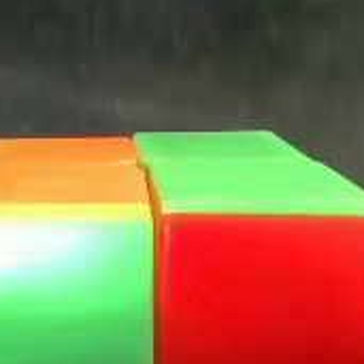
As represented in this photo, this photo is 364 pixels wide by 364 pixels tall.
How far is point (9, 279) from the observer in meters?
0.07

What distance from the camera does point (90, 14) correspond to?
0.842 ft

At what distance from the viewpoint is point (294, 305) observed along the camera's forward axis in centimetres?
7.6

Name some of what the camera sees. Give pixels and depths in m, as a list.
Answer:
- colour cube (152, 299): 0.076 m

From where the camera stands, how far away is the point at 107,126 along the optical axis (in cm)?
25.7

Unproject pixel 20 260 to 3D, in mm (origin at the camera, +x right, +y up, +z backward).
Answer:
(-17, -8, -73)

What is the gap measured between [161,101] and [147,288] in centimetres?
19.1

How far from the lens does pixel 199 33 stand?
10.44 inches

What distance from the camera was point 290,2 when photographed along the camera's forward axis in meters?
0.27

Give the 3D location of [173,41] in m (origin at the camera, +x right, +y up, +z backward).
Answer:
(-0.003, 0.054, -0.263)

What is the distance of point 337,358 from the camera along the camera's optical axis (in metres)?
0.08

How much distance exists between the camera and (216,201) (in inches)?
3.01
